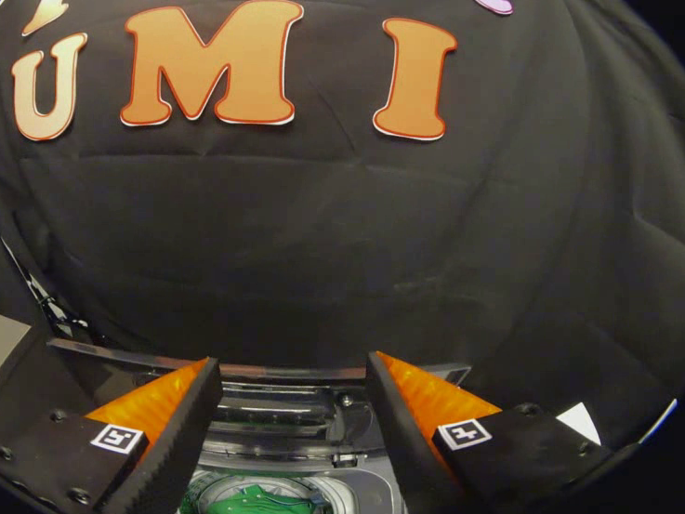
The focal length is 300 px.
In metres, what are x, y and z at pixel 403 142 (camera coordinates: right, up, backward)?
(0.143, 0.283, -0.619)

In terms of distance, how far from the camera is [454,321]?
2.993ft

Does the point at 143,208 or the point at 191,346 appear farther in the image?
the point at 191,346

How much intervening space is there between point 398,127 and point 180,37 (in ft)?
1.75

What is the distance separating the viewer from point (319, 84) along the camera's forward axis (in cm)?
52.8

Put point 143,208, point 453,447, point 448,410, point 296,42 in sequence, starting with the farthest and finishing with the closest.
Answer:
point 143,208, point 296,42, point 448,410, point 453,447

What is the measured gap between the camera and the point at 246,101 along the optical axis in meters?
0.53

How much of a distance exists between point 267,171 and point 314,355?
2.204 feet

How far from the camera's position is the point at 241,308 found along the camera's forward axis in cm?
81.3

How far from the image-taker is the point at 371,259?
766 mm

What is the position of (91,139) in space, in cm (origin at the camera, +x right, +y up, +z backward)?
(-59.9, 32.8, -50.0)

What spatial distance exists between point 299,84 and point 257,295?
60.7 cm

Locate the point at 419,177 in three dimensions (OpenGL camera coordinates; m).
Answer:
(0.183, 0.204, -0.667)

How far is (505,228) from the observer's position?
2.463ft

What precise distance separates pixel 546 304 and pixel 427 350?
446 millimetres

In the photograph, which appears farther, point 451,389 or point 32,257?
point 32,257

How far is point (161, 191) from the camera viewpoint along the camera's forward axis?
608 mm

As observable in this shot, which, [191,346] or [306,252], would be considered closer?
[306,252]

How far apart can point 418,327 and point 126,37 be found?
1.22m

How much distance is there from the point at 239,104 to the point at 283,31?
0.21 metres

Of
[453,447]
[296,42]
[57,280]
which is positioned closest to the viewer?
[453,447]

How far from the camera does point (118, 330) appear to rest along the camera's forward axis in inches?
34.10

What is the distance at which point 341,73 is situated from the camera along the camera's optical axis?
521 millimetres
